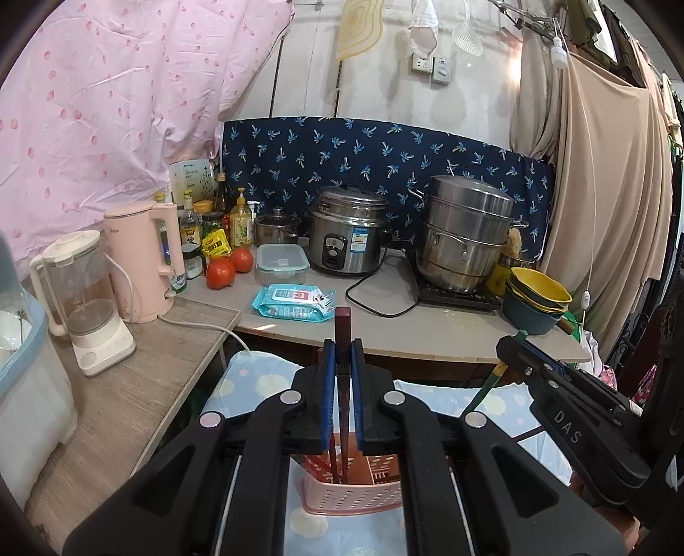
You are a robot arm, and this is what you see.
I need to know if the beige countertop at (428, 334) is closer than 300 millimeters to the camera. No.
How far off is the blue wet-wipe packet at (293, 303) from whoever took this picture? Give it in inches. 23.4 inches.
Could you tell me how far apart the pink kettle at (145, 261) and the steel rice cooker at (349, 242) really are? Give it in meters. 0.546 meters.
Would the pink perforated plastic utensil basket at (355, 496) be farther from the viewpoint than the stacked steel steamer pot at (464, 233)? No.
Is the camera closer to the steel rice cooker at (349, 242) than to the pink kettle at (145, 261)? No.
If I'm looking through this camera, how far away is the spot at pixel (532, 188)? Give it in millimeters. 833 millimeters.
